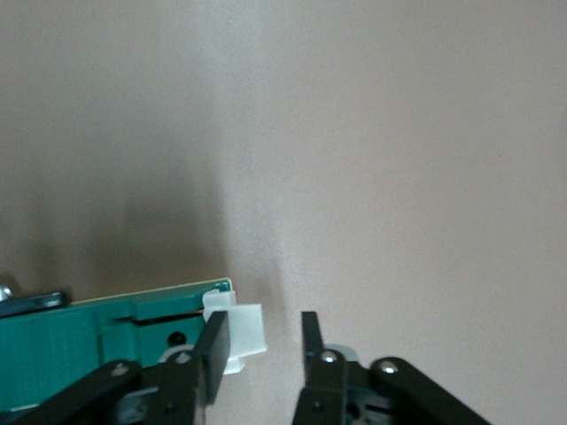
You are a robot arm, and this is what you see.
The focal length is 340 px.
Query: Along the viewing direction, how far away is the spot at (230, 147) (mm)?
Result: 222 millimetres.
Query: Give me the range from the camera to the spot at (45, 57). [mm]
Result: 203 millimetres.
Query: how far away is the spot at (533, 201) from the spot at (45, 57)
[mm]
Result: 356 millimetres.
